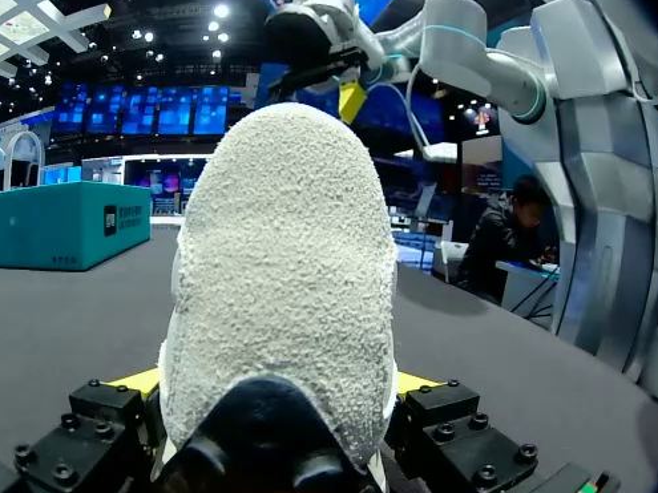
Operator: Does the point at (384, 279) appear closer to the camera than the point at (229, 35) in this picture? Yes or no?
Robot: yes
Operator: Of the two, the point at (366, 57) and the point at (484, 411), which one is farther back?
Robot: the point at (366, 57)
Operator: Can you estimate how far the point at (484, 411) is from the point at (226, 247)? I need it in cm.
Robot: 17.6 cm
